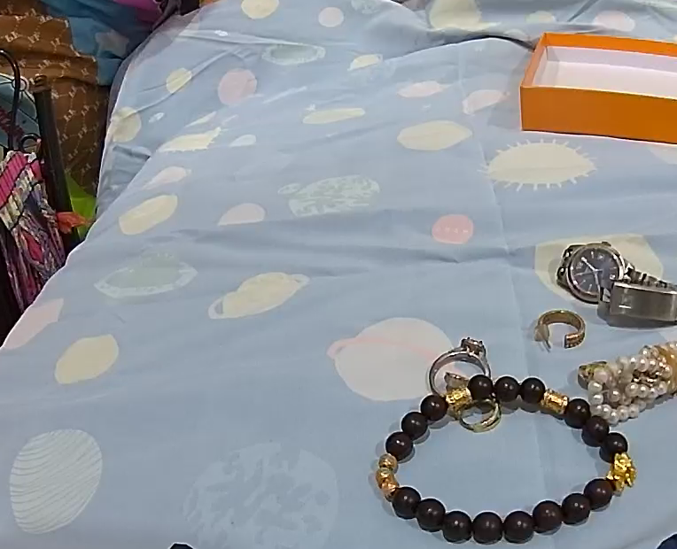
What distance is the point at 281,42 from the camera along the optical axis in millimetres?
611

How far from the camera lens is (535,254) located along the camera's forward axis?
0.732ft

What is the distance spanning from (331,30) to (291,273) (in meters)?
0.456

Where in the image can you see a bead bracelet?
(504,450)

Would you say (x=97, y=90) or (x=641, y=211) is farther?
(x=97, y=90)

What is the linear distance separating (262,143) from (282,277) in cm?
20.3

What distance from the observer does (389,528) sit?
0.136 m

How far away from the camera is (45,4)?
547 mm

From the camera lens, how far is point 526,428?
0.152 m

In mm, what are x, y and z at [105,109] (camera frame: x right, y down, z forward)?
(-329, -242, 699)

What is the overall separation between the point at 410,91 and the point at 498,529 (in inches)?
15.63

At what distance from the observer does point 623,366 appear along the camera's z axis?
0.147 meters

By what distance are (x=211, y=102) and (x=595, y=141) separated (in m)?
0.460

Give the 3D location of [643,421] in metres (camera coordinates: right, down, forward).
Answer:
(0.092, 0.042, 0.143)

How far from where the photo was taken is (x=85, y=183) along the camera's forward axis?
27.31 inches

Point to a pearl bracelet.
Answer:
(670, 371)

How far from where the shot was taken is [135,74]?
2.086ft

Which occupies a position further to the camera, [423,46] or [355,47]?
[355,47]

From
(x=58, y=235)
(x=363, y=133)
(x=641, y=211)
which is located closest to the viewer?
(x=641, y=211)
